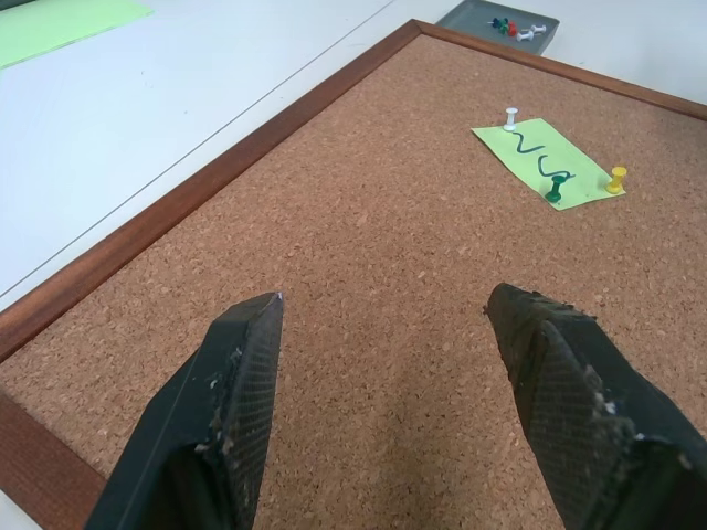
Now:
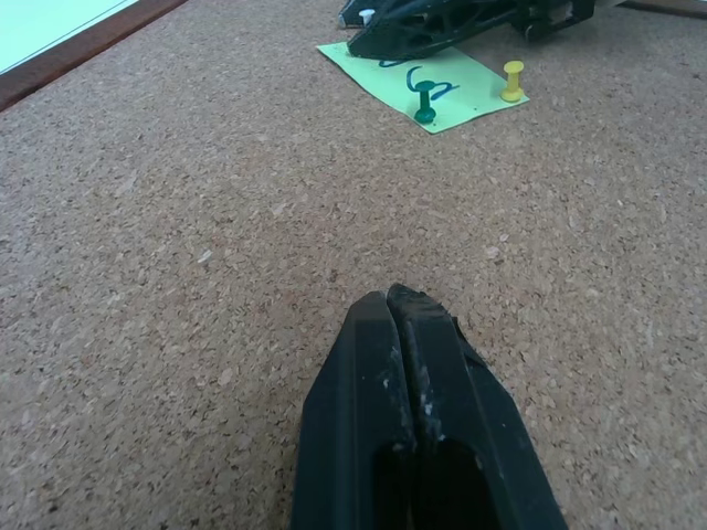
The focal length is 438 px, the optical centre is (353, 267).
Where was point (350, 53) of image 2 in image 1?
[496, 138]
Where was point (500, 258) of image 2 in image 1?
[603, 303]
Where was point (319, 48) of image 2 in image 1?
[473, 130]
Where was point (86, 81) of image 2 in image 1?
[315, 136]
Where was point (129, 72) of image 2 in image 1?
[342, 133]
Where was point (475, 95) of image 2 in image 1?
[586, 184]
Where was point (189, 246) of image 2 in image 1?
[410, 266]
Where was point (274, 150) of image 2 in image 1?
[453, 208]
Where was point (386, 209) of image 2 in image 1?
[530, 260]
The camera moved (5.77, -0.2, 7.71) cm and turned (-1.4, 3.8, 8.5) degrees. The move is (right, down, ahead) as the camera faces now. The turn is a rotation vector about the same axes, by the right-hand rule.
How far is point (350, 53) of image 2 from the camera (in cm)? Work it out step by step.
In image 1: (496, 138)
Lens distortion: small
With the camera's turn undone = (496, 138) rotated by (1.4, -3.8, -8.5) degrees = (445, 111)
Disparity in x = 445 - 350 = 95 px
Pixels from centre = 445 - 353 = 92 px
Depth = (focal length · move right - pixels from centre · move ahead) / disparity = (438 · 5.77 - 92 · 7.71) / 95 = (2527.26 - 709.32) / 95 = 1817.94 / 95 = 19.1 cm
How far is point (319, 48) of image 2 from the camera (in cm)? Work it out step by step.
In image 1: (473, 130)
Lens distortion: small
With the camera's turn undone = (473, 130) rotated by (1.4, -3.8, -8.5) degrees = (421, 106)
Disparity in x = 421 - 319 = 102 px
Pixels from centre = 421 - 353 = 68 px
Depth = (focal length · move right - pixels from centre · move ahead) / disparity = (438 · 5.77 - 68 · 7.71) / 102 = (2527.26 - 524.28) / 102 = 2002.98 / 102 = 19.6 cm
